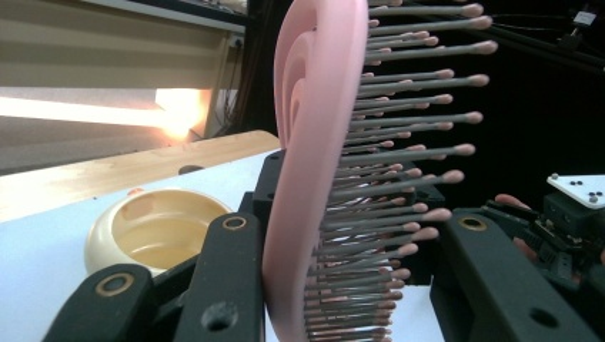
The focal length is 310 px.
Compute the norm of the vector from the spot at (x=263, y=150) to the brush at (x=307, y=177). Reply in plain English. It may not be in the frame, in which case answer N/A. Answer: Just about 542 mm.
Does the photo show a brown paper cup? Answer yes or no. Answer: No.
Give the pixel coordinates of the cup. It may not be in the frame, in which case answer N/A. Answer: (x=153, y=228)
